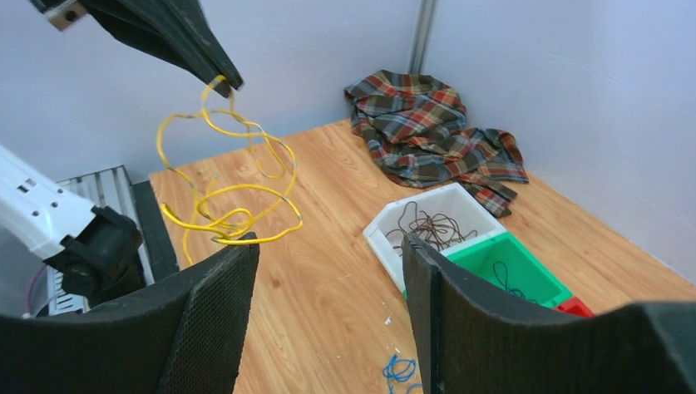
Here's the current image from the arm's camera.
[INFO] the spot at [607, 232] depth from viewpoint: 660 millimetres.
[INFO] the spot at [659, 141] z-depth: 565 millimetres.
[INFO] closer one (the spot at [412, 36], the spot at [615, 254]): The spot at [615, 254].
[INFO] depth to the spot at [199, 313]: 87 millimetres.
